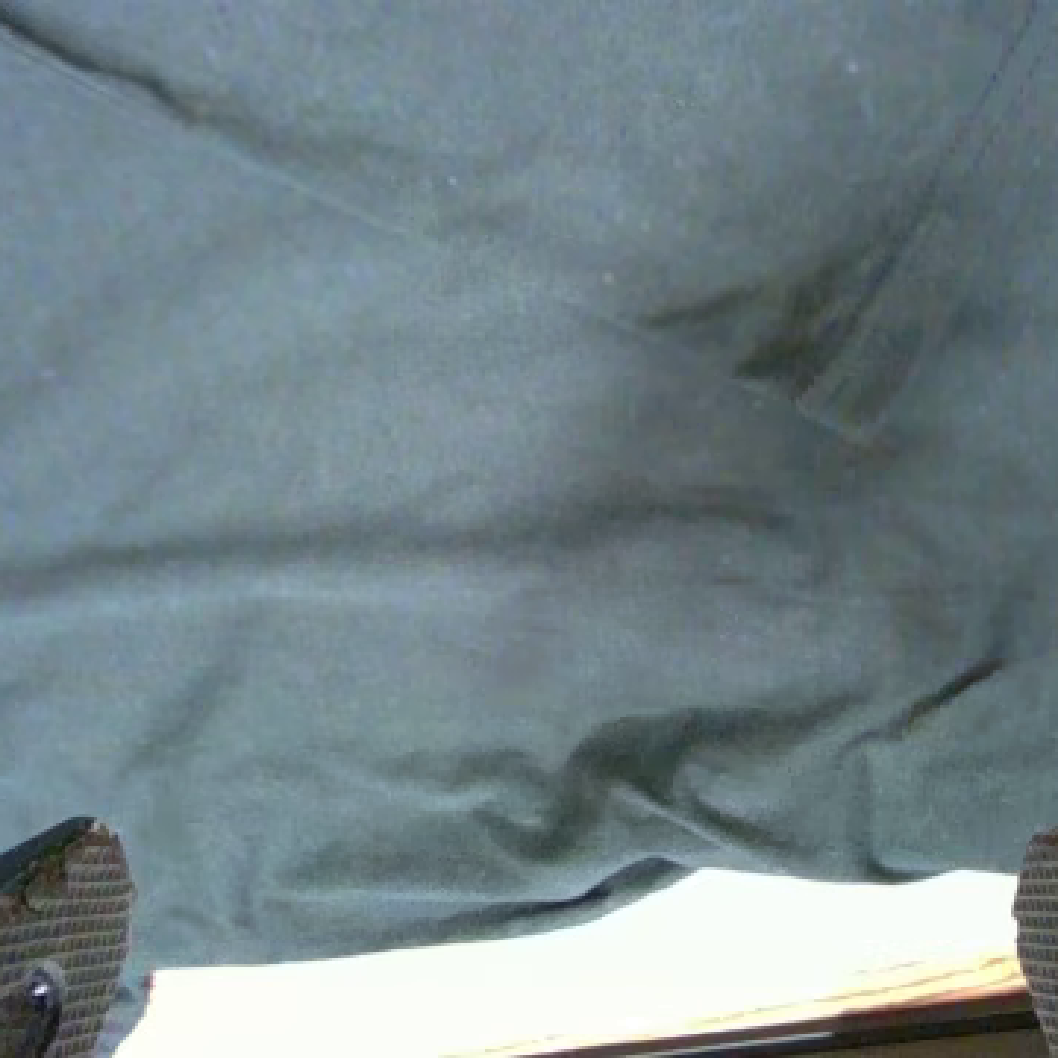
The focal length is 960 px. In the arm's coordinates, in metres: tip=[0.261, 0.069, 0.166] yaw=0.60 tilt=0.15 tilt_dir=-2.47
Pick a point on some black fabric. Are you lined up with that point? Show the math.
Black fabric: pixel (433, 451)
Where the gripper would land: (674, 378)
Error right in the picture ≈ -0.068 m
Error up in the picture ≈ -0.025 m
Picture right, in the arm's axes = (cos(yaw), sin(yaw)) = (cos(0.60), sin(0.60)) = (0.825, 0.565)
Picture up, in the arm's axes = (-sin(yaw), cos(yaw)) = (-0.565, 0.825)
Move = error right × picture right + error up × picture up = -0.068 × (0.825, 0.565) + (-0.025) × (-0.565, 0.825) = (-0.042, -0.059) m
Goal = tip + move = (0.261, 0.069) + (-0.042, -0.059) = (0.219, 0.010) m
Distance to move = √((-0.042)² + (-0.059)²) = 0.072 m
Lined up (within 0.02 m)? 0.072 ≥ 0.02, so no
